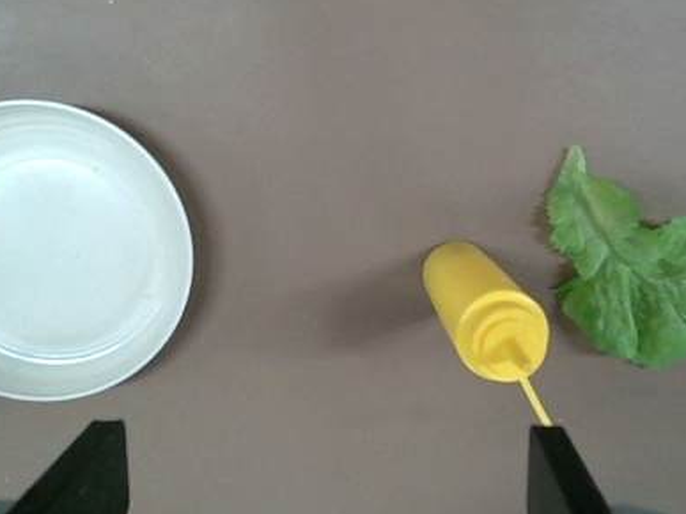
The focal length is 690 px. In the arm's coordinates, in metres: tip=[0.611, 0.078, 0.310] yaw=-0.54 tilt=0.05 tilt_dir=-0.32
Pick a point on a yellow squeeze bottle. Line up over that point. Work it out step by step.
Yellow squeeze bottle: pixel (493, 325)
Going straight down, the gripper lands at: (335, 230)
Error right in the picture ~ 0.077 m
Error up in the picture ~ -0.025 m
Picture right, in the arm's axes = (cos(yaw), sin(yaw)) = (cos(-0.54), sin(-0.54)) = (0.858, -0.514)
Picture up, in the arm's axes = (-sin(yaw), cos(yaw)) = (0.514, 0.858)
Move = error right * picture right + error up * picture up = 0.077 * (0.858, -0.514) + (-0.025) * (0.514, 0.858) = (0.053, -0.061) m
New position = tip + move = (0.611, 0.078) + (0.053, -0.061) = (0.664, 0.017) m
Length of the move = sqrt(0.053**2 + (-0.061)**2) = 0.081 m
Lined up before moving (within 0.02 m)? 0.081 >= 0.02, so no
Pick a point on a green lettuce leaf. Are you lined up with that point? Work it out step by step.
Green lettuce leaf: pixel (644, 295)
Going straight down, the gripper lands at: (335, 230)
Error right in the picture ~ 0.216 m
Error up in the picture ~ -0.049 m
Picture right, in the arm's axes = (cos(yaw), sin(yaw)) = (cos(-0.54), sin(-0.54)) = (0.858, -0.514)
Picture up, in the arm's axes = (-sin(yaw), cos(yaw)) = (0.514, 0.858)
Move = error right * picture right + error up * picture up = 0.216 * (0.858, -0.514) + (-0.049) * (0.514, 0.858) = (0.160, -0.153) m
New position = tip + move = (0.611, 0.078) + (0.160, -0.153) = (0.771, -0.075) m
Length of the move = sqrt(0.160**2 + (-0.153)**2) = 0.221 m
Lined up (within 0.02 m)? 0.221 >= 0.02, so no
